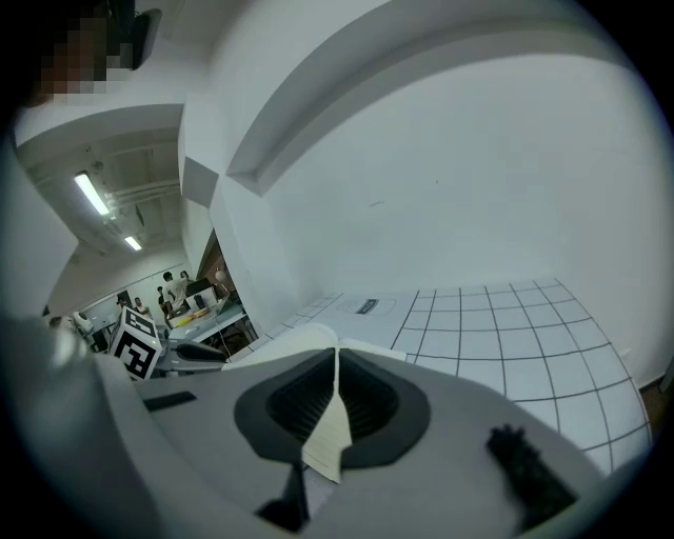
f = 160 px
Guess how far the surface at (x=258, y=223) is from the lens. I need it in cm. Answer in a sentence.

The surface at (x=258, y=223) has a depth from the camera of 75.1cm.

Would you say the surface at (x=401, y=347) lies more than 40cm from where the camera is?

No

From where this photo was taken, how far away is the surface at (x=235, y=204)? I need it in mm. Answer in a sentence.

The surface at (x=235, y=204) lies at roughly 670mm from the camera.

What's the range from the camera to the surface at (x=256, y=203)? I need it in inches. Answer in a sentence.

Looking through the camera, the surface at (x=256, y=203) is about 29.5in away.

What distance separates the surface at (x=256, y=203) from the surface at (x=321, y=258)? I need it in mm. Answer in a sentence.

The distance separating the surface at (x=256, y=203) and the surface at (x=321, y=258) is roughly 482mm.

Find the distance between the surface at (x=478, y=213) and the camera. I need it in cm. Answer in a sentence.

Measured from the camera, the surface at (x=478, y=213) is 30.0cm away.

